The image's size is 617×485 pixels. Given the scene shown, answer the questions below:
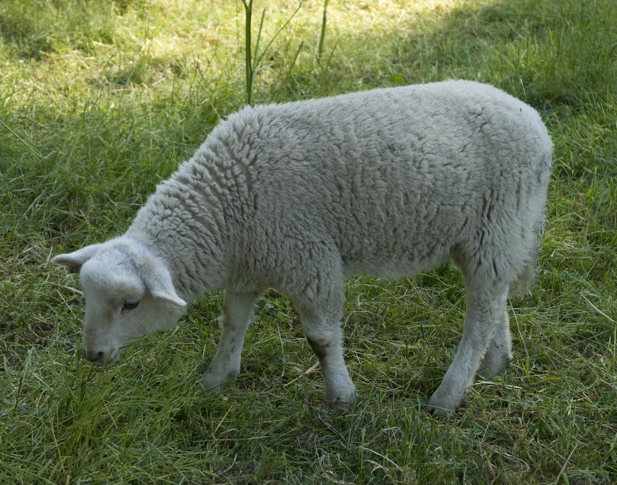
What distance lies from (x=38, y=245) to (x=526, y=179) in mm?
2851

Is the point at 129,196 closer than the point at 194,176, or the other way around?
the point at 194,176

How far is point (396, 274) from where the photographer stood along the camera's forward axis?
3.09 meters

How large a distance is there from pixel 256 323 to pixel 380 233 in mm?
1126

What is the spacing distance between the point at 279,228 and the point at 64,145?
2.30 metres

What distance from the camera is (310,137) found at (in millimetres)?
2875

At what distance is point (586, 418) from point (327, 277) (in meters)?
1.36

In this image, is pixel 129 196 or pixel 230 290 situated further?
pixel 129 196

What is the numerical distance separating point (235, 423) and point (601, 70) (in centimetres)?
398

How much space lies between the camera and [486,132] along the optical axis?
9.71ft

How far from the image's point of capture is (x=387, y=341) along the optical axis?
3516 millimetres

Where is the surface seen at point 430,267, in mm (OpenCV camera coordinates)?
(594, 122, 3145)

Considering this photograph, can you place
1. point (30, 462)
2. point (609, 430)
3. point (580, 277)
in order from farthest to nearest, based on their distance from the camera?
point (580, 277), point (609, 430), point (30, 462)

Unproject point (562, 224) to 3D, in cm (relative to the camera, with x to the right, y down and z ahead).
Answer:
(163, -11, 412)

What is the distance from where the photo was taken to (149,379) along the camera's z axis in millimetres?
2984

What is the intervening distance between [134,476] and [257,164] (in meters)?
1.37

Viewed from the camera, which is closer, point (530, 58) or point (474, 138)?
point (474, 138)

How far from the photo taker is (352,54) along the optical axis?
19.1 feet

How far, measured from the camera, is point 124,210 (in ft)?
13.6

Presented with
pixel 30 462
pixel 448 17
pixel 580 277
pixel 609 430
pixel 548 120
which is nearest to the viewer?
pixel 30 462

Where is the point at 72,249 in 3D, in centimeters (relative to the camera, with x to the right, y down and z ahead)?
(-147, 4, 400)

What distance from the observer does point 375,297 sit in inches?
150

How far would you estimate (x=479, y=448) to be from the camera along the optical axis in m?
2.71
